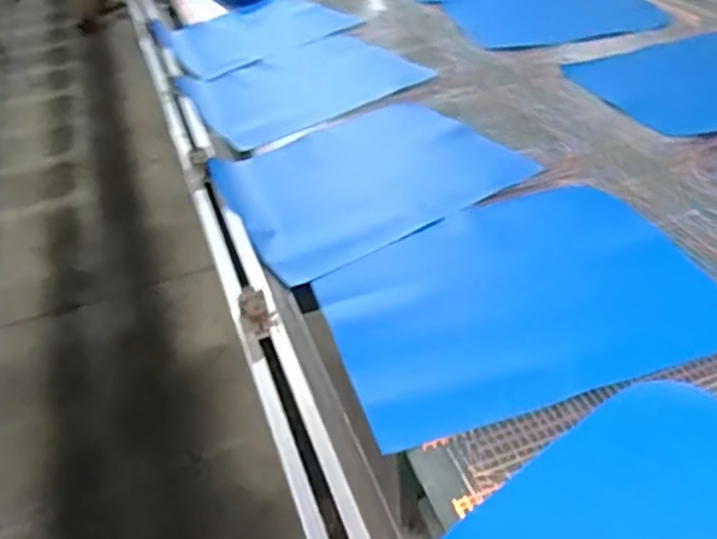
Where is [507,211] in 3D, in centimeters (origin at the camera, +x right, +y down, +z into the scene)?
(20.9, -8.2, 94.6)

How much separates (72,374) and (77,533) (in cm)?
50.6

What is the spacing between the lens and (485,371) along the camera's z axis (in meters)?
0.756

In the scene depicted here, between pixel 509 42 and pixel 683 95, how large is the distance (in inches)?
14.76

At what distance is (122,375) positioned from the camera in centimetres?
168.4

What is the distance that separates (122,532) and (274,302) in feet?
2.822

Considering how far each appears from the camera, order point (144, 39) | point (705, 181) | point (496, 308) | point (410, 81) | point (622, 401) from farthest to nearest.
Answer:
1. point (144, 39)
2. point (410, 81)
3. point (705, 181)
4. point (496, 308)
5. point (622, 401)

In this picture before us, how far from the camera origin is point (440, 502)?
0.623 m

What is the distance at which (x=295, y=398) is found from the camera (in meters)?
0.699

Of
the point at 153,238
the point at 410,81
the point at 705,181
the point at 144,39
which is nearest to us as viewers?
the point at 705,181

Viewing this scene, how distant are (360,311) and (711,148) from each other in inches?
24.13

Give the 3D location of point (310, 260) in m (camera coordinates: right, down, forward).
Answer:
(-0.062, -0.012, 0.878)

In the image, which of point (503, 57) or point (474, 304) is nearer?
point (474, 304)

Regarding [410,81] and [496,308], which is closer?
[496,308]

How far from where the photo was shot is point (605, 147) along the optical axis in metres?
1.043

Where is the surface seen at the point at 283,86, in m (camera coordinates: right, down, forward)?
(-0.148, -0.360, 1.322)

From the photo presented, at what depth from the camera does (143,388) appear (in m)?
1.656

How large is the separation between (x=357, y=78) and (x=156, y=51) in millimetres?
412

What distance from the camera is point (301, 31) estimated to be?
1431 mm

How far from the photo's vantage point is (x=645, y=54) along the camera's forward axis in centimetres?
128.4

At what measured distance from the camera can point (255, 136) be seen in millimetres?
1175

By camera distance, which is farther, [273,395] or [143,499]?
[143,499]

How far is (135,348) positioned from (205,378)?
0.214m
